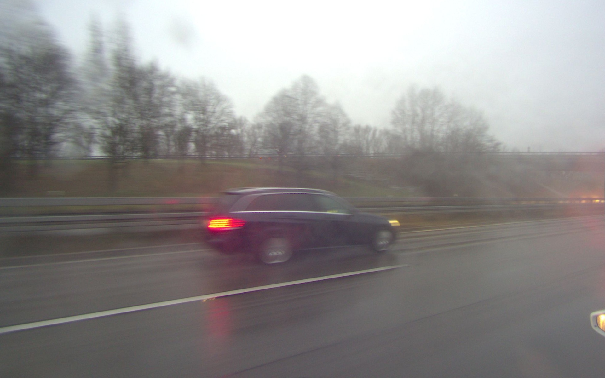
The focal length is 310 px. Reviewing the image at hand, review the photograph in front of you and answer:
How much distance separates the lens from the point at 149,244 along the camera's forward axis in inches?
192

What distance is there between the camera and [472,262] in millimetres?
6579

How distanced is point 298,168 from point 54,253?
3271cm

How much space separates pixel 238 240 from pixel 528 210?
19.8 m

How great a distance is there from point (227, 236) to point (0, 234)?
5.82 meters

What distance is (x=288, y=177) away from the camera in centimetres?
4525

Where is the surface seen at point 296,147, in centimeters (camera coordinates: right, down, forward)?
(-100, -523, 3876)

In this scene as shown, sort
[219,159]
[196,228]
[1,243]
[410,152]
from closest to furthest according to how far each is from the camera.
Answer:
1. [196,228]
2. [1,243]
3. [410,152]
4. [219,159]

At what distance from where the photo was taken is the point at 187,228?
5.23m

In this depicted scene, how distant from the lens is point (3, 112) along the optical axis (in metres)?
21.3

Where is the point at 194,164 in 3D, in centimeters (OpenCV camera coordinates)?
(-1617, -378, 4543)

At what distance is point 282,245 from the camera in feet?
20.3

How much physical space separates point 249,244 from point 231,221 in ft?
1.81

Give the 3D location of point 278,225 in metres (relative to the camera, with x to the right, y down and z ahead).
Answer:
(-0.51, 0.63, 6.00)

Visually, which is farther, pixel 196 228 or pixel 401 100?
pixel 196 228

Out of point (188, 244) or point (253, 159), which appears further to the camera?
point (253, 159)

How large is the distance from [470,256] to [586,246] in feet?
13.8

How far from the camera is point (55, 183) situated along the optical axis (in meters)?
31.1

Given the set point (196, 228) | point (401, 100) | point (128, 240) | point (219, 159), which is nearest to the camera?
point (401, 100)

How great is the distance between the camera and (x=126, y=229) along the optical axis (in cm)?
481

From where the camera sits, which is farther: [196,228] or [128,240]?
[196,228]

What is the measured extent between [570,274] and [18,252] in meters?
10.9

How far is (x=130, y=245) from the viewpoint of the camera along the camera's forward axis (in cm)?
477
